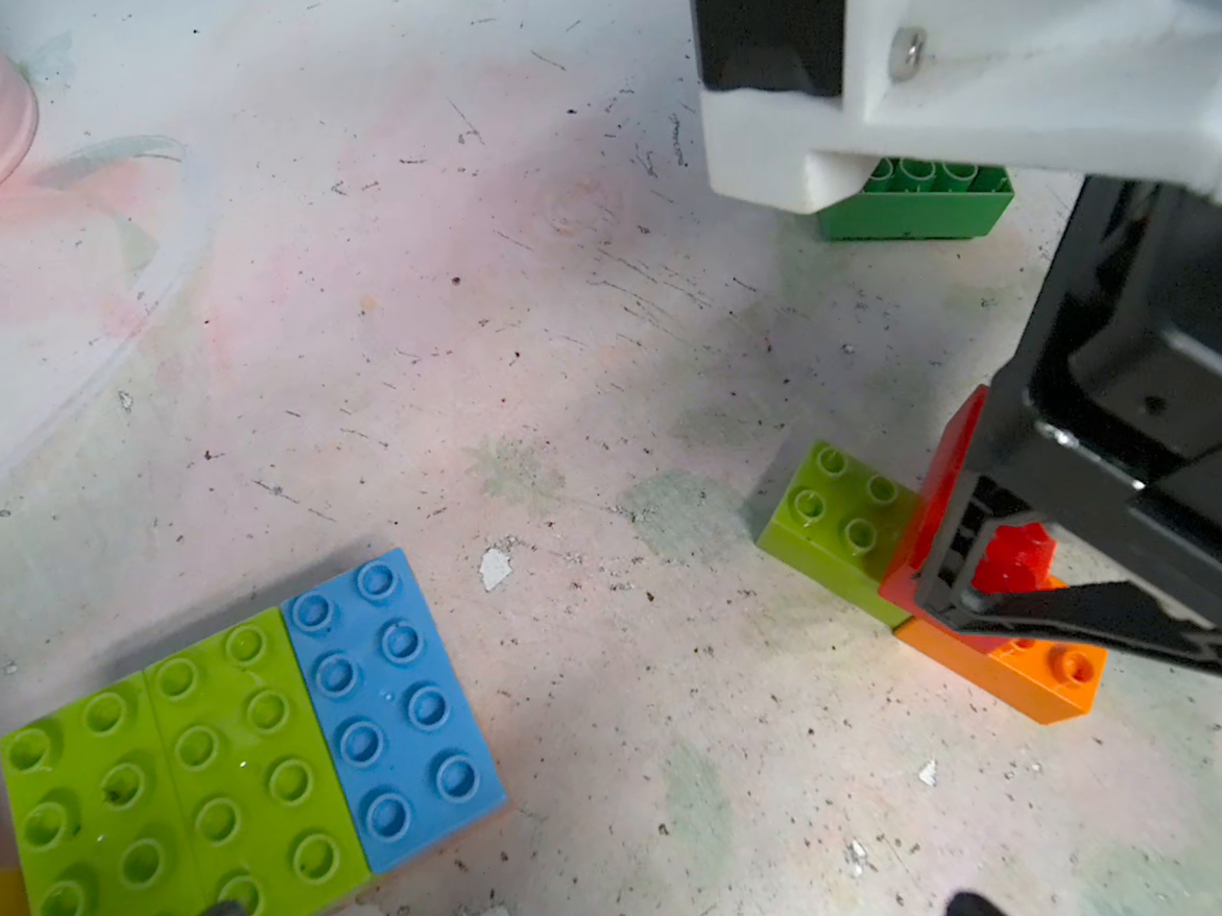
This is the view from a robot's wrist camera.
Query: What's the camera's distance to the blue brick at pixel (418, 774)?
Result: 15.6 centimeters
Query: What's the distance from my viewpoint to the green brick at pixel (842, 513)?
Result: 20.3 centimeters
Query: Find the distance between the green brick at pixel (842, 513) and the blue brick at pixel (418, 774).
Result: 13.2 centimeters
